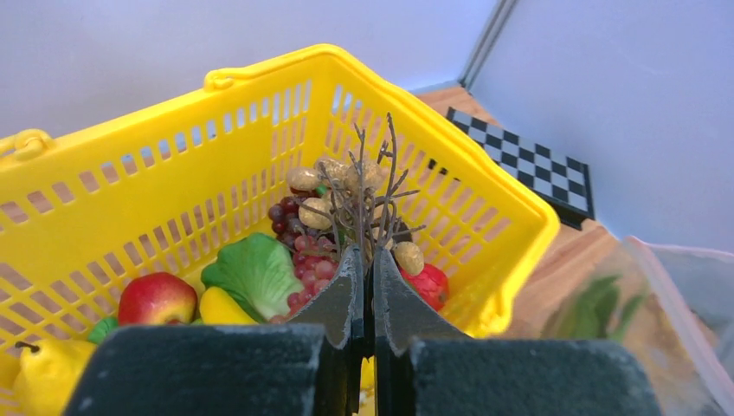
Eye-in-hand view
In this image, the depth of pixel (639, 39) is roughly sixty-four centimetres.
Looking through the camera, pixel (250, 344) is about three centimetres away.
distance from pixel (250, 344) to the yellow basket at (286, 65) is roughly thirty-nine centimetres
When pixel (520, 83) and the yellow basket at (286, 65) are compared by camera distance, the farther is pixel (520, 83).
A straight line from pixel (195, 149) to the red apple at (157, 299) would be fifteen centimetres long.
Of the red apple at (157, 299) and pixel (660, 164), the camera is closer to the red apple at (157, 299).
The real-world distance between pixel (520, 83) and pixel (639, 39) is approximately twenty-four centimetres.
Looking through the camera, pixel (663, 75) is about sixty-three centimetres away.
